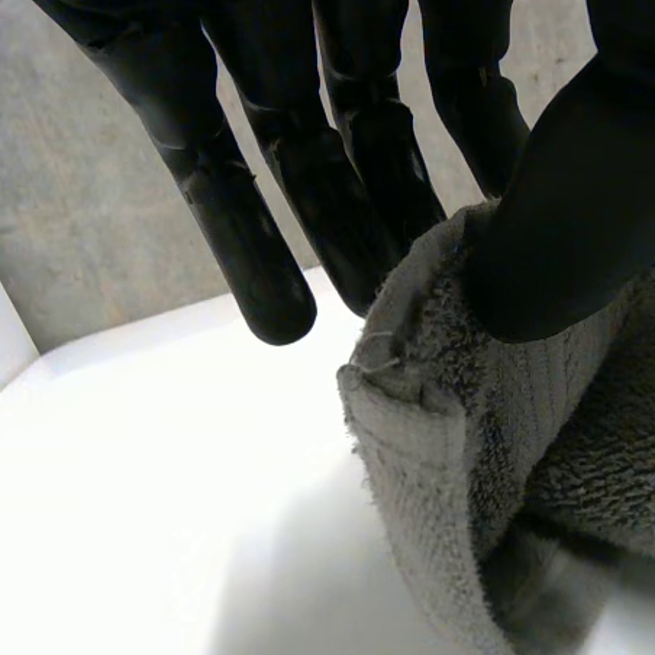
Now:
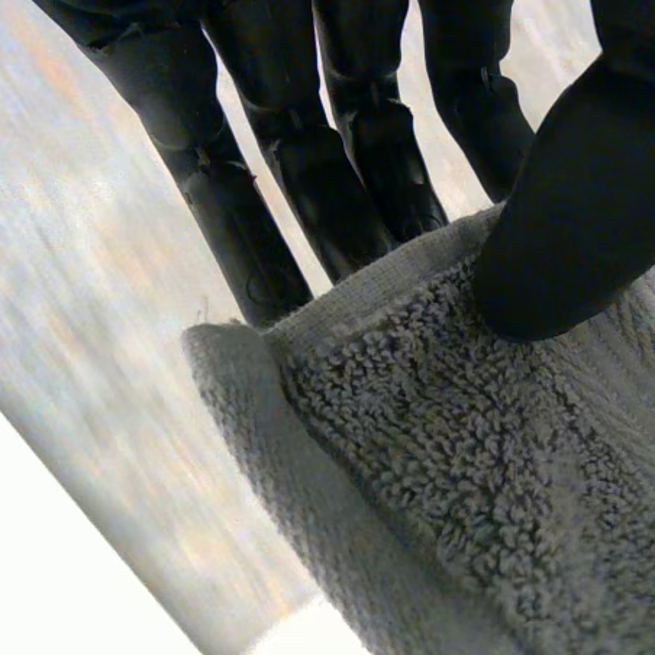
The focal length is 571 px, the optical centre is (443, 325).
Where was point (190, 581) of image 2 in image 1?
[25, 255]
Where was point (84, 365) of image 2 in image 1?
out of view
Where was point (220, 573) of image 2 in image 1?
[57, 257]
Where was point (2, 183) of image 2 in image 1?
out of view
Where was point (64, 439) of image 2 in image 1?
out of view
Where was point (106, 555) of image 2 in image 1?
out of view
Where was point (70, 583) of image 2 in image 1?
out of view
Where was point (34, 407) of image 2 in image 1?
out of view
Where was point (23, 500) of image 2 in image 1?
out of view
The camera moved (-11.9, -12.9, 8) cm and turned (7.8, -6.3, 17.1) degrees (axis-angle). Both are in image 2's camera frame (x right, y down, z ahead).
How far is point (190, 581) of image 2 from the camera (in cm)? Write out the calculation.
In image 1: (25, 255)
Lens distortion: small
Without the rotation = (25, 255) rotated by (-7.8, 6.3, -17.1) degrees = (121, 443)
Shift in y = 443 - 581 = -138 px
Pixels from centre = 443 - 325 = 118 px
Depth = (focal length * move down - pixels from centre * move ahead) / shift = (571 * (-12.9) - 118 * 8) / (-138) = (-7365.9 - 944) / (-138) = -8309.9 / (-138) = 60.2 cm
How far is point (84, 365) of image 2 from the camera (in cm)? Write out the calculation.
In image 1: out of view, so can't triangulate
Estimated depth ≈ 55.3 cm
